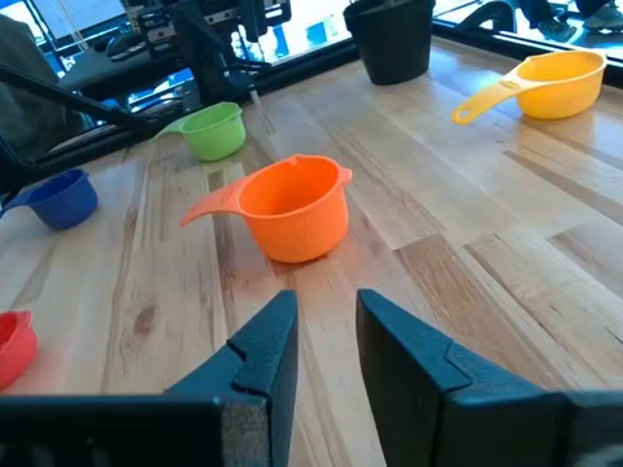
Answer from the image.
### To shift a digital zoom from framing the green plastic measuring cup at <212, 129> to framing the yellow measuring cup at <549, 99>, which horizontal direction must the view pan in the image, left or right?
right

### Does nudging the handle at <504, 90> toward the right edge of the picture mean closing in on the green plastic measuring cup at <212, 129> sideways?
no

### If y counts upward from the bottom of the image, does min(y of the handle, y of the orange cup at <287, 200>) equal the y of the handle?
no

### Tallying items from right to left across the image, does the handle get tallied before the orange cup at <287, 200>?
yes

